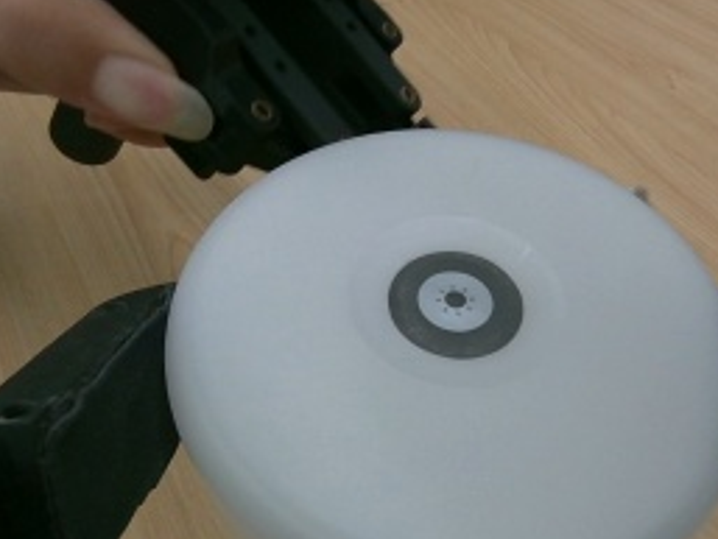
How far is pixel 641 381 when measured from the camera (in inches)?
2.78

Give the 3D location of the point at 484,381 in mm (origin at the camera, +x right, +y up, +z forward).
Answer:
(15, -13, 71)

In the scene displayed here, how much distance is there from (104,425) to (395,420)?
0.106 feet

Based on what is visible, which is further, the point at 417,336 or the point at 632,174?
the point at 632,174

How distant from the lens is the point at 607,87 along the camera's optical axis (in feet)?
1.111

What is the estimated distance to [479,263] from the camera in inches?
3.19

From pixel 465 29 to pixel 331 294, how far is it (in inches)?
13.60

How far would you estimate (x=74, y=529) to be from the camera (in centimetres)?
6.3

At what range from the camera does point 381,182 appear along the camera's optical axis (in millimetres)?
91

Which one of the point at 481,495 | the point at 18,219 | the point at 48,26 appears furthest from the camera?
the point at 18,219

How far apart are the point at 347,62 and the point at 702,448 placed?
5.06 inches

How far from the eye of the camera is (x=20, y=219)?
270mm

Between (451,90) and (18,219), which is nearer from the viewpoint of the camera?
(18,219)

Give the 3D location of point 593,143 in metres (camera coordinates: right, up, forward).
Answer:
(0.120, 0.064, 0.304)

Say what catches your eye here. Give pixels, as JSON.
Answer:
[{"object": "small grey ring", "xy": [456, 305]}]

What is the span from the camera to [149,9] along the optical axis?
0.421ft

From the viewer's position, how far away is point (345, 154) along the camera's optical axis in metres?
0.095
